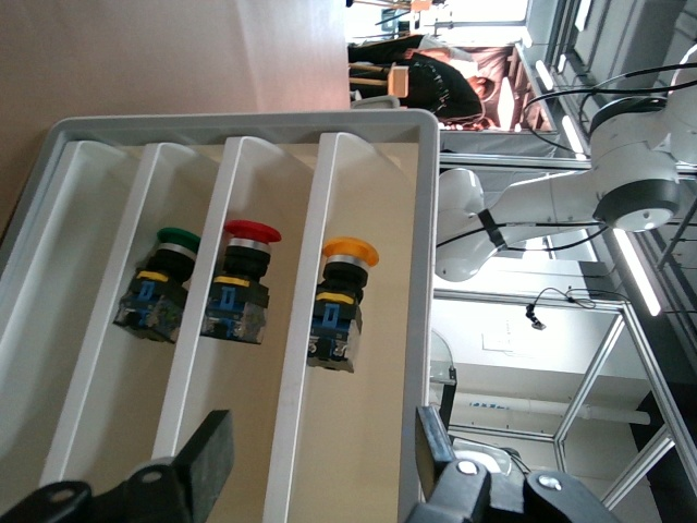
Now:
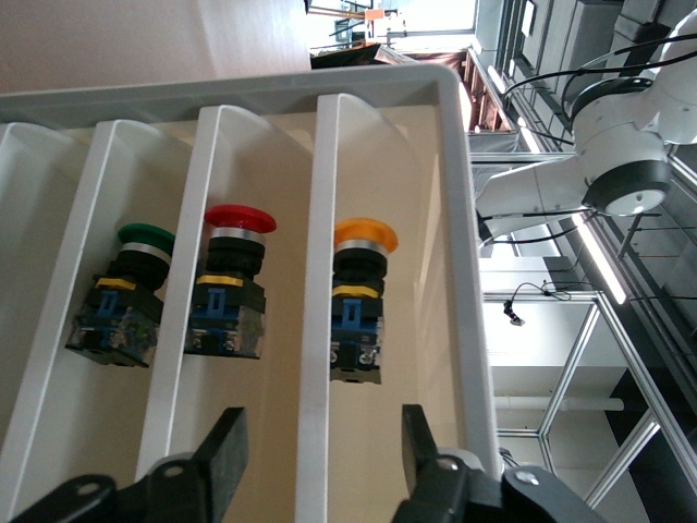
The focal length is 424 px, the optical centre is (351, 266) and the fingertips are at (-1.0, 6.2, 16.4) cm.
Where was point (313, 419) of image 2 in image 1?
[290, 394]
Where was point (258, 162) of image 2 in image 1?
[273, 181]
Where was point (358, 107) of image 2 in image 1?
[355, 143]
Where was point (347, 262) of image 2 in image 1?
[334, 272]
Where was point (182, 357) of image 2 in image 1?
[198, 339]
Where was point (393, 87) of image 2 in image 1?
[385, 128]
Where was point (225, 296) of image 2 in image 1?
[235, 294]
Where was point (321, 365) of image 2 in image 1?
[300, 354]
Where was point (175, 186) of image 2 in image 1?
[206, 195]
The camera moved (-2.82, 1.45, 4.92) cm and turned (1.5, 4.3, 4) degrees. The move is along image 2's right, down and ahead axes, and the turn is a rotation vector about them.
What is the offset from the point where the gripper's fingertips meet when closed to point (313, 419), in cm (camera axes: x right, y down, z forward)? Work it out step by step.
Match in image 1: (290, 394)
Lens distortion: small
With the camera's turn undone = (290, 394) rotated by (-1.5, -4.3, -4) degrees = (266, 413)
Disparity in x = 266 − 313 = -47 px
Pixels from centre = 266 − 351 = -85 px
Depth = (focal length × move right − pixels from centre × move ahead) / disparity = (424 × (-2.82) − (-85) × 4.92) / (-47) = (-1195.68 − (-418.2)) / (-47) = -777.48 / (-47) = 16.5 cm
Right of the camera = (x − centre x) × depth / focal length = (313 − 351) × 16.5 / 424 = -1.5 cm
Down from the camera = (y − centre y) × depth / focal length = (419 − 266) × 16.5 / 424 = 6.0 cm
From the fingertips = (right, down, depth) − fingertips = (-1.5, 6.0, 16.5) − (-1.0, 6.2, 16.4) = (-0.5, -0.2, 0.1) cm
Between the fingers? yes
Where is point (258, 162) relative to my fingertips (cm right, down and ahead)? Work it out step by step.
Match in image 1: (273, 181)
Lens distortion: small
With the camera's turn undone = (273, 181) rotated by (-1.5, -4.3, -4) degrees = (235, 198)
Disparity in y = 198 − 162 = 36 px
Pixels from centre = 198 − 266 = -68 px
Depth = (focal length × move down − pixels from centre × move ahead) / disparity = (424 × 1.45 − (-68) × 4.92) / 36 = (614.8 − (-334.56)) / 36 = 949.36 / 36 = 26.4 cm
Right of the camera = (x − centre x) × depth / focal length = (258 − 351) × 26.4 / 424 = -5.8 cm
Down from the camera = (y − centre y) × depth / focal length = (162 − 266) × 26.4 / 424 = -6.5 cm
From the fingertips = (right, down, depth) − fingertips = (-5.8, -6.5, 26.4) − (-1.0, 6.2, 16.4) = (-4.8, -12.7, 10.0) cm
Between the fingers? no
